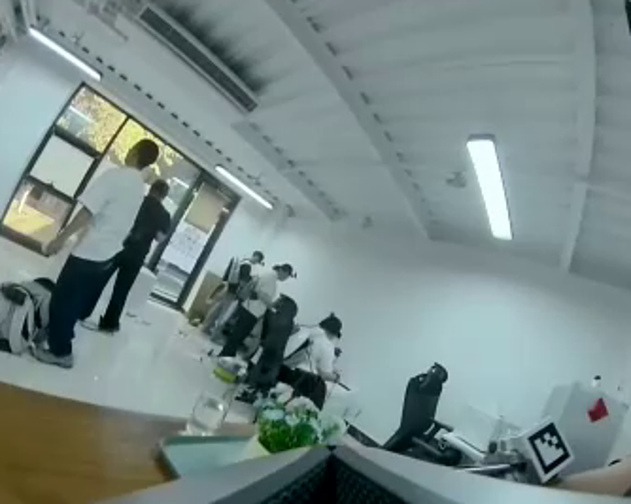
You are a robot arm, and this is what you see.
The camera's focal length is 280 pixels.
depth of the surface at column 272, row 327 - 8 ft
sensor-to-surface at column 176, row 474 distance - 1 ft
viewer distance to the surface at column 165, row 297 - 17 ft
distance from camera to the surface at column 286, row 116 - 11 ft
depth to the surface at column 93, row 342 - 7 ft
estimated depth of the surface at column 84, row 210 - 5 ft
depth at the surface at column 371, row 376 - 11 ft
